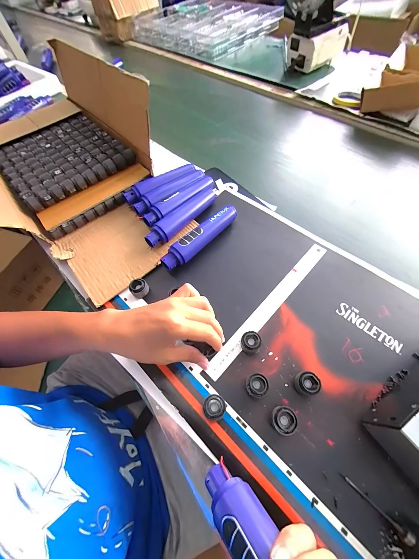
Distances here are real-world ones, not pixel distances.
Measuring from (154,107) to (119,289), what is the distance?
91.1 cm

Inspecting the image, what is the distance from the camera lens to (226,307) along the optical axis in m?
0.366

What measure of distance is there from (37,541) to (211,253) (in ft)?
1.271

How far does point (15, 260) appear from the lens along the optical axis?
1.086 m

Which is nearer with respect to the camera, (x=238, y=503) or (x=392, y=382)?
(x=238, y=503)

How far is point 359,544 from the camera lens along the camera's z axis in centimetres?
22.4

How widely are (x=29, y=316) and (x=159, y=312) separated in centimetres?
21.3

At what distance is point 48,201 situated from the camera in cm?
45.1

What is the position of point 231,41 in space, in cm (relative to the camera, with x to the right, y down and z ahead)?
(8.6, -94.2, 88.3)

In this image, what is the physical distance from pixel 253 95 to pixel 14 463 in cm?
101.9

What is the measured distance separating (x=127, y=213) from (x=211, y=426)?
0.433m

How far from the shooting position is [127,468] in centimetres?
33.0

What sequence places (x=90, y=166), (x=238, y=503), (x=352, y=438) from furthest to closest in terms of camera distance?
(x=90, y=166), (x=352, y=438), (x=238, y=503)

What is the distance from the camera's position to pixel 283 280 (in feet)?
1.237

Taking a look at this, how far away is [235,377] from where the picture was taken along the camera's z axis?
1.025 feet

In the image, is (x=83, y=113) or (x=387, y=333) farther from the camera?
(x=83, y=113)

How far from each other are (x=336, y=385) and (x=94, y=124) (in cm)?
75.9

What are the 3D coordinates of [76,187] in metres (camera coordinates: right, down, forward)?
(-0.279, -0.193, 0.468)

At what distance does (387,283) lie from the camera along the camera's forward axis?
350 mm

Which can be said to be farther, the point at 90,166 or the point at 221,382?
the point at 90,166

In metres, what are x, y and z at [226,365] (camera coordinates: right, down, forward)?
(0.025, 0.124, 0.321)

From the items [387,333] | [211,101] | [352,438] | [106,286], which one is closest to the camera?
[352,438]

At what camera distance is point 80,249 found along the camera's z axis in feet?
1.439
